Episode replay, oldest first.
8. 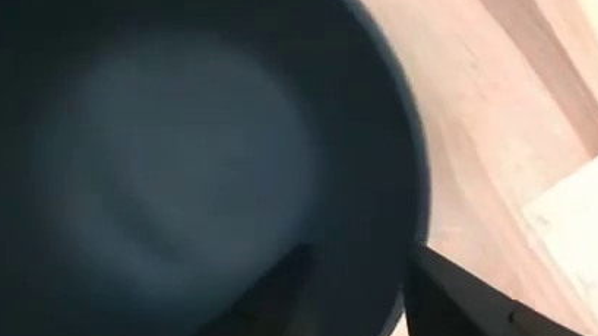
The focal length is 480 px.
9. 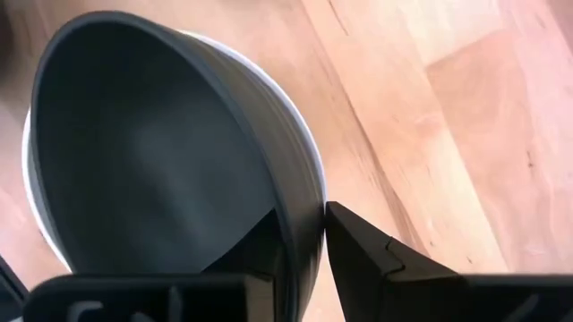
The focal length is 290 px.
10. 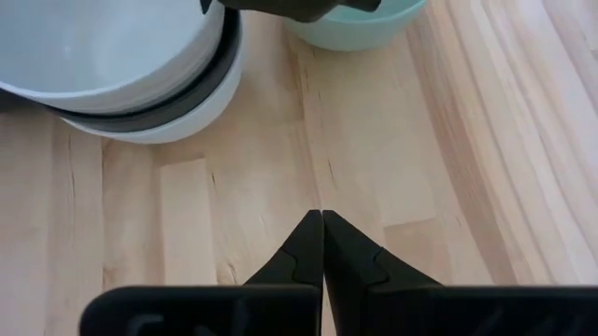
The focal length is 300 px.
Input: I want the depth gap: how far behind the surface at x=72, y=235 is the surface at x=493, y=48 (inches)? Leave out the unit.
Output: 1.5
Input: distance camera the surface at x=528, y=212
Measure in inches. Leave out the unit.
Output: 9.6
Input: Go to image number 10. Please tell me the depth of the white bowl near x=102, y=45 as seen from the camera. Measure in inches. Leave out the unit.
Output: 8.8
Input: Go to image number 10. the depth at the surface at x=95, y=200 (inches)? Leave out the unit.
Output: 10.0
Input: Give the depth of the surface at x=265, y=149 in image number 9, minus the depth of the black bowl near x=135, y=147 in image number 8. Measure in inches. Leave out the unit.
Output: -4.1
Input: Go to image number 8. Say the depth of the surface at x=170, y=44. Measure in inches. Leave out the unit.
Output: 6.5
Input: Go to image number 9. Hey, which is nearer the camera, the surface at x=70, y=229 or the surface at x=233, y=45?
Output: surface at x=70, y=229
